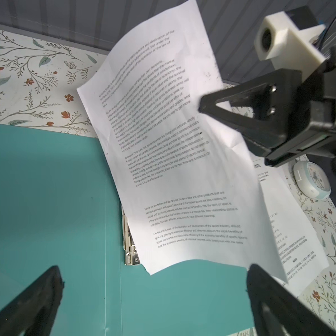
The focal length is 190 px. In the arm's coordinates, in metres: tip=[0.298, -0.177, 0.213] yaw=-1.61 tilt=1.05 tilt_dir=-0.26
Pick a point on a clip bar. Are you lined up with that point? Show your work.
Clip bar: at (129, 241)
Going straight down, the gripper lands at: (98, 286)
Error right in the picture: about 0.037 m
Error up in the picture: about 0.054 m
Picture right, in the arm's axes = (cos(yaw), sin(yaw)) = (cos(-1.61), sin(-1.61)) = (-0.039, -0.999)
Picture up, in the arm's axes = (-sin(yaw), cos(yaw)) = (0.999, -0.039)
Move = error right * picture right + error up * picture up = 0.037 * (-0.039, -0.999) + 0.054 * (0.999, -0.039) = (0.053, -0.039) m
Target = tip + move = (0.298, -0.177) + (0.053, -0.039) = (0.351, -0.216) m
Distance to move = sqrt(0.053^2 + (-0.039)^2) = 0.066 m
Lined up (within 0.02 m)? 0.066 >= 0.02, so no
